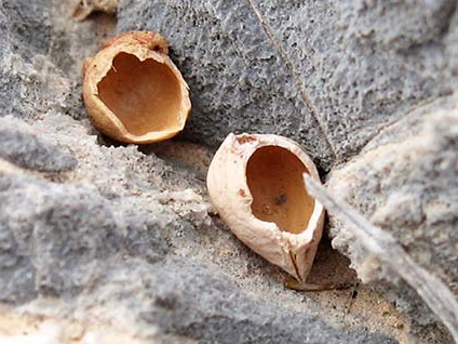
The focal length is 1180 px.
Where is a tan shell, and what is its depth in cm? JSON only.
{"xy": [268, 198], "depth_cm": 13.9}
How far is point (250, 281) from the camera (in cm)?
13.4
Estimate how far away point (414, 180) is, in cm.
12.2
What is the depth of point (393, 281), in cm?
12.7
